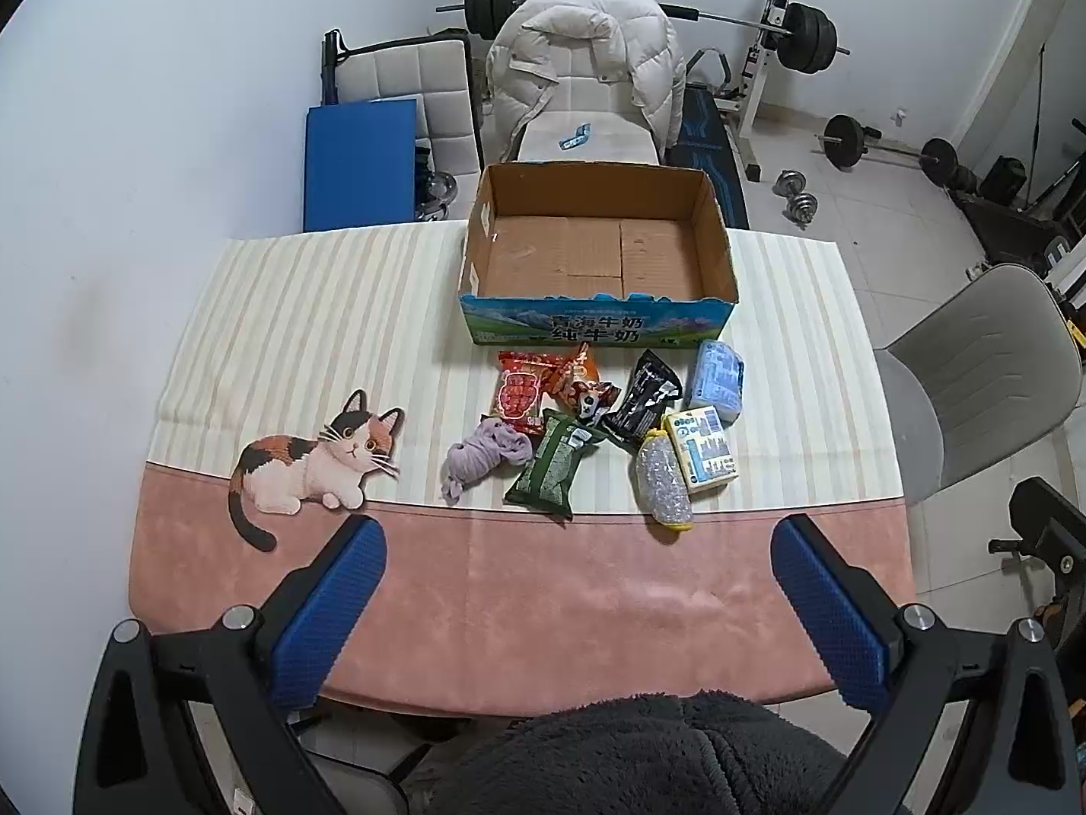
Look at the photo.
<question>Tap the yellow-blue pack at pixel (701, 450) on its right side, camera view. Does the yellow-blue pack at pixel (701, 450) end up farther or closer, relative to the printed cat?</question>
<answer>closer</answer>
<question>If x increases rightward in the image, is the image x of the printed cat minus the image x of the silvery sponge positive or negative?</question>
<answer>negative</answer>
